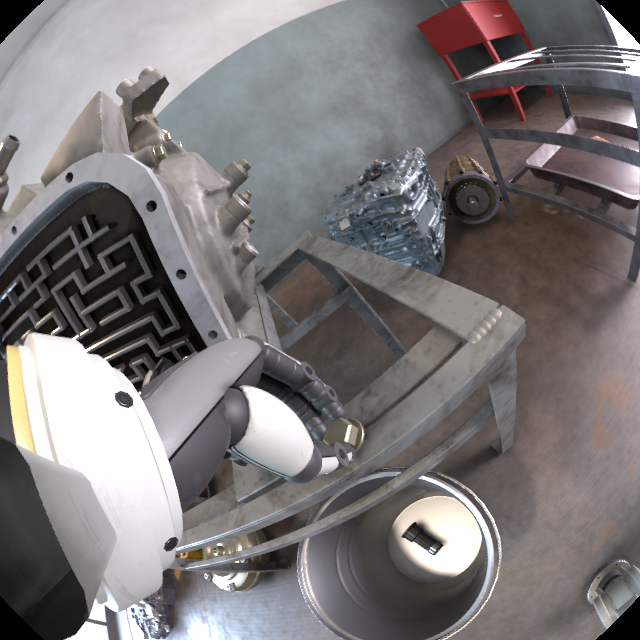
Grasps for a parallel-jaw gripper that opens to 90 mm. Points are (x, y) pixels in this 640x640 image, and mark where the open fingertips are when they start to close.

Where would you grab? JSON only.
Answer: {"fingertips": [[419, 547], [434, 530]]}

